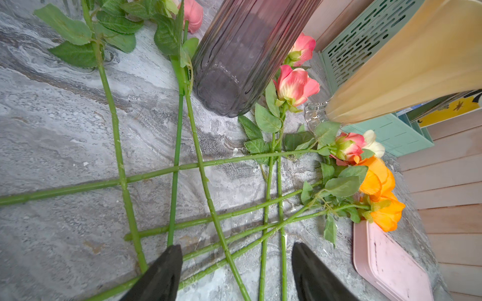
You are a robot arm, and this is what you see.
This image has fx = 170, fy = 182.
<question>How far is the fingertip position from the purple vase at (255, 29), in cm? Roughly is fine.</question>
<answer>17 cm</answer>
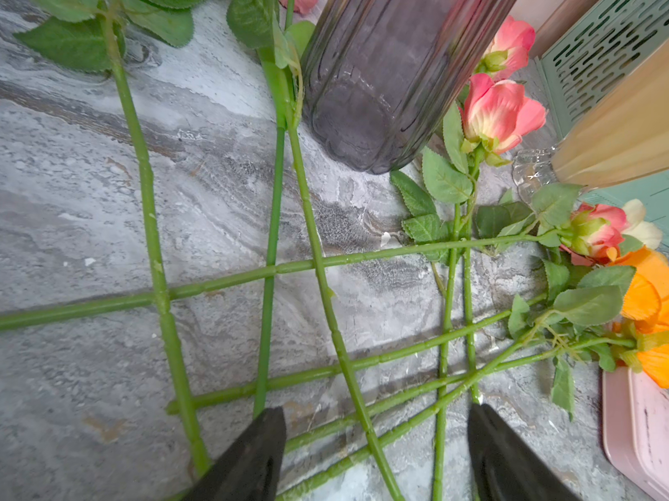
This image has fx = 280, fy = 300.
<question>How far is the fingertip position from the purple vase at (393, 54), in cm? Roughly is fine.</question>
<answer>16 cm</answer>
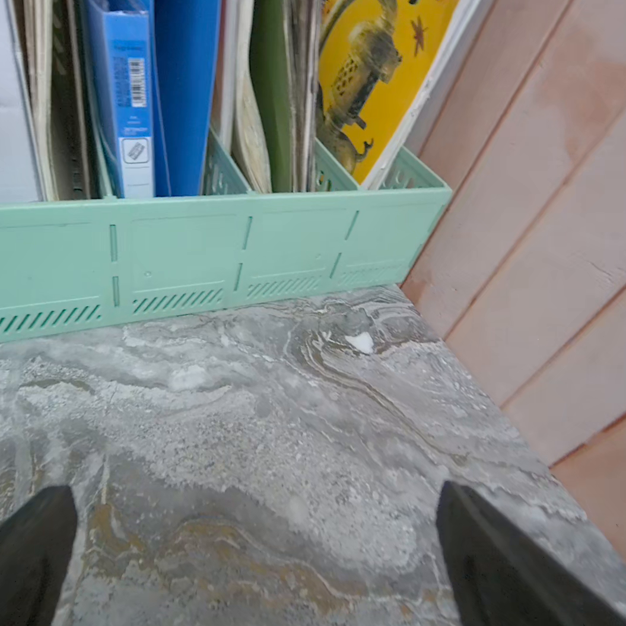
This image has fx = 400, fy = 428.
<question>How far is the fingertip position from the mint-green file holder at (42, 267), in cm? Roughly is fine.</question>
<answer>18 cm</answer>
